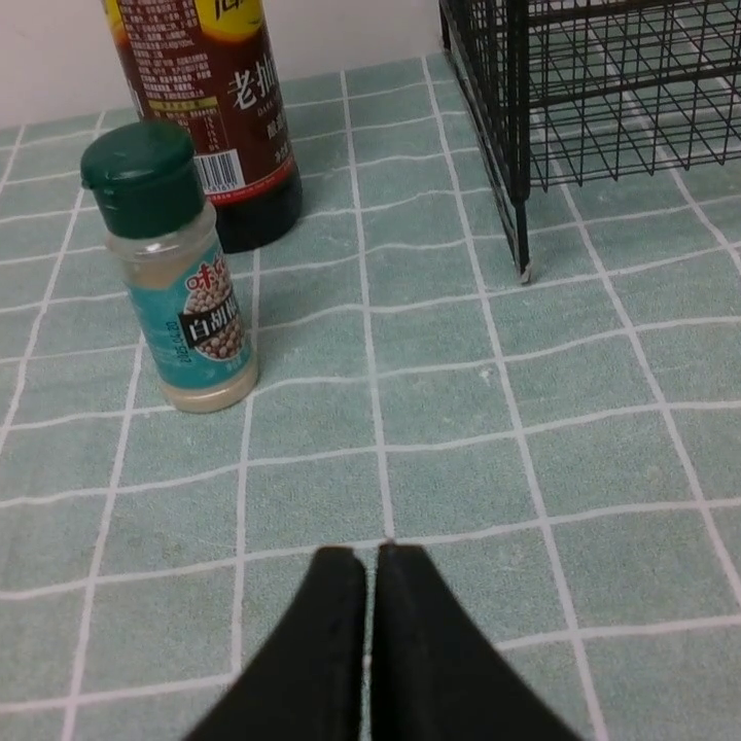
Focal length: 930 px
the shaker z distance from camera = 31.0 cm
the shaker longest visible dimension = 10.6 cm
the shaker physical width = 3.5 cm
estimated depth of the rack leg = 37.8 cm
